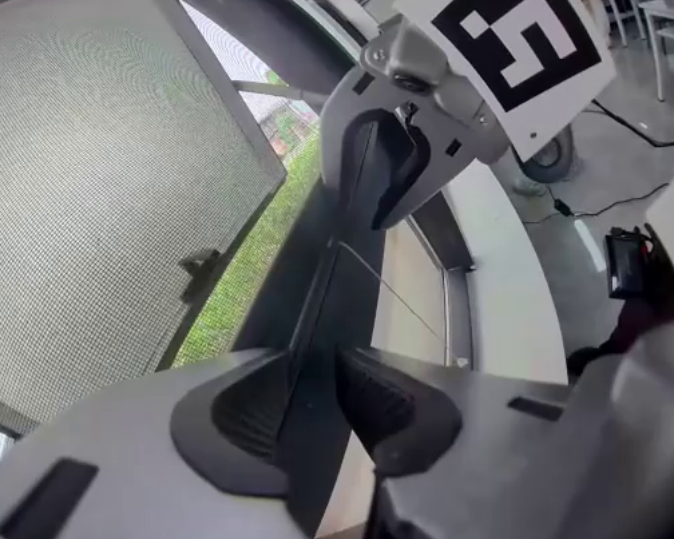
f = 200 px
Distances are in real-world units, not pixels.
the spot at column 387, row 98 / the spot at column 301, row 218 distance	0.094 m.
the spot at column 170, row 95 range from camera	0.251 m.
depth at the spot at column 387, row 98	0.095 m.
